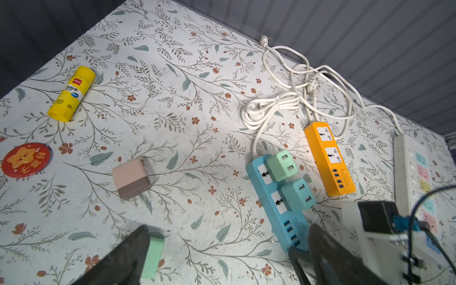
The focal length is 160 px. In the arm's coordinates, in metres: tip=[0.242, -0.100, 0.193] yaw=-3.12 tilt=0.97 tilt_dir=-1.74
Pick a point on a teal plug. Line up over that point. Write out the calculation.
Teal plug: at (281, 166)
Spot straight below the gripper: (194, 233)
Error right in the picture ≈ 0.125 m
Error up in the picture ≈ 0.090 m
Picture right, in the arm's axes = (cos(yaw), sin(yaw)) = (cos(-3.12), sin(-3.12)) = (-1.000, -0.022)
Picture up, in the arm's axes = (-sin(yaw), cos(yaw)) = (0.022, -1.000)
Move = error right · picture right + error up · picture up = 0.125 · (-1.000, -0.022) + 0.090 · (0.022, -1.000) = (-0.123, -0.093) m
Target = tip + move = (0.242, -0.100) + (-0.123, -0.093) = (0.119, -0.193) m
Length of the move = √((-0.123)² + (-0.093)²) = 0.154 m
Lined up before the move (within 0.02 m)? 0.154 ≥ 0.02, so no
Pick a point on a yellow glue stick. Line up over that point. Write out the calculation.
Yellow glue stick: at (64, 107)
Spot straight below the gripper: (194, 233)
Error right in the picture ≈ -0.220 m
Error up in the picture ≈ 0.165 m
Picture right, in the arm's axes = (cos(yaw), sin(yaw)) = (cos(-3.12), sin(-3.12)) = (-1.000, -0.022)
Picture up, in the arm's axes = (-sin(yaw), cos(yaw)) = (0.022, -1.000)
Move = error right · picture right + error up · picture up = -0.220 · (-1.000, -0.022) + 0.165 · (0.022, -1.000) = (0.224, -0.160) m
Target = tip + move = (0.242, -0.100) + (0.224, -0.160) = (0.466, -0.260) m
Length of the move = √(0.224² + (-0.160)²) = 0.275 m
Lined up before the move (within 0.02 m)? 0.275 ≥ 0.02, so no
